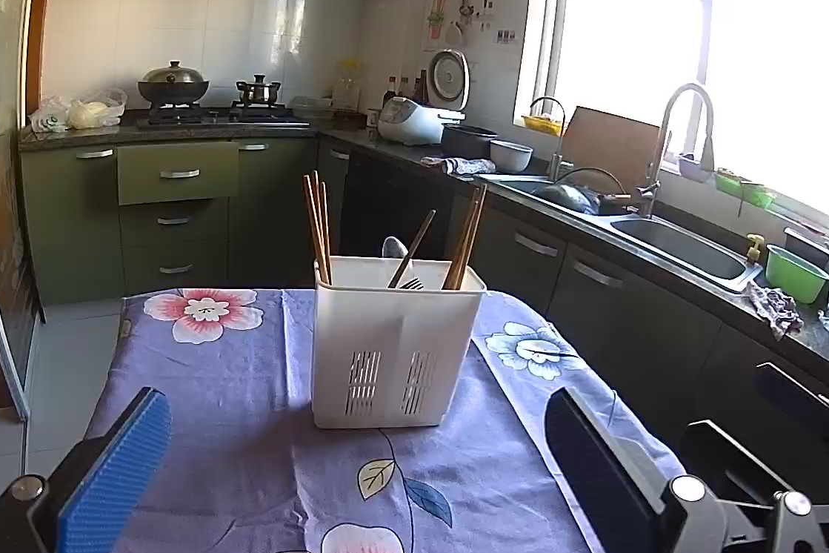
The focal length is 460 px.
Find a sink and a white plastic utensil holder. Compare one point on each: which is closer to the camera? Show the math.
Sink: at (678, 244), depth: about 105.1 cm
White plastic utensil holder: at (393, 348), depth: about 38.9 cm
Compare the depths: 38.9 < 105.1
Closer: white plastic utensil holder
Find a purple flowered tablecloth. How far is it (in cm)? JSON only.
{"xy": [287, 492], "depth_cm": 34.3}
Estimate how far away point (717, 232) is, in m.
1.04
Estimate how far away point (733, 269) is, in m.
0.90
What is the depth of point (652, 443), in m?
0.41
